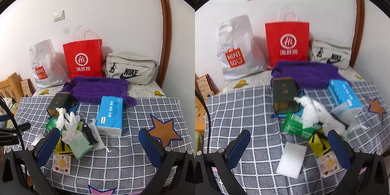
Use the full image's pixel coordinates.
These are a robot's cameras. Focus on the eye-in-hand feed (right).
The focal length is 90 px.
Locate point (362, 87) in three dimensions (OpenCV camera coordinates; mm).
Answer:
(409, -66, 420)

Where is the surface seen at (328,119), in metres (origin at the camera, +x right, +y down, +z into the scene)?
(0.094, 0.057, 0.224)

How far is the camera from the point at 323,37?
481 mm

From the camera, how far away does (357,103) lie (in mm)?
268

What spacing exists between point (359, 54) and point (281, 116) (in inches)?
33.67

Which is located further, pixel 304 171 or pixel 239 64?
pixel 239 64

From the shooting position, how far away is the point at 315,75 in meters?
0.46

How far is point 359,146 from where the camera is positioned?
21.0 cm

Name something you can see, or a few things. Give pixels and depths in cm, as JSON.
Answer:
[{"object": "white sponge", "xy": [291, 159], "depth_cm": 16.5}]

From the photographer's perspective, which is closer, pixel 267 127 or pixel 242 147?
pixel 242 147

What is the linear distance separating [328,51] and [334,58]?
2.42 inches

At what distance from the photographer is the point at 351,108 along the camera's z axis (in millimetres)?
255

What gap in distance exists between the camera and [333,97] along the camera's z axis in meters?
0.34

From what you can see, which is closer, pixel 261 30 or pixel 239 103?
pixel 239 103

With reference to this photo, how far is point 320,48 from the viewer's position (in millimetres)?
488

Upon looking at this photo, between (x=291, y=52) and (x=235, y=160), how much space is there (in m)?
0.52

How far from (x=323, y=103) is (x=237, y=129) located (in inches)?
12.62

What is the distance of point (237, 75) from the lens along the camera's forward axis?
419 mm
